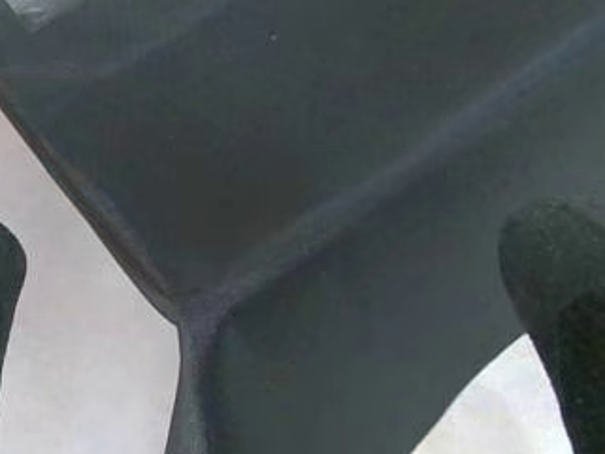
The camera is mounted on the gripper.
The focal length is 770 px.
Input: How far back from the lens is the spot at pixel column 519, row 240?
A) 4.8cm
B) 10.4cm
C) 7.0cm
Output: B
Input: How far away does the spot at pixel column 317, row 215 sit from the point where this was shot?
A) 19.5cm
B) 41.7cm
Output: A
Input: depth from camera for the spot at pixel column 434, row 164
A) 45.2cm
B) 20.6cm
Output: B
Input: Nearer to camera: the spot at pixel column 272, row 0, or the spot at pixel column 187, row 294?
A) the spot at pixel column 187, row 294
B) the spot at pixel column 272, row 0
Output: A
Input: Estimate how far from the lens the spot at pixel column 347, row 31 is.
A) 39.6cm
B) 23.2cm
Output: B
Input: How much is the distance from the spot at pixel column 272, row 0 to the spot at pixel column 519, row 240?
A) 16.4cm
B) 8.1cm
C) 4.0cm
Output: A
Input: What's the depth of the spot at pixel column 332, row 76 in this frame?
A) 22.2cm
B) 13.5cm
Output: A
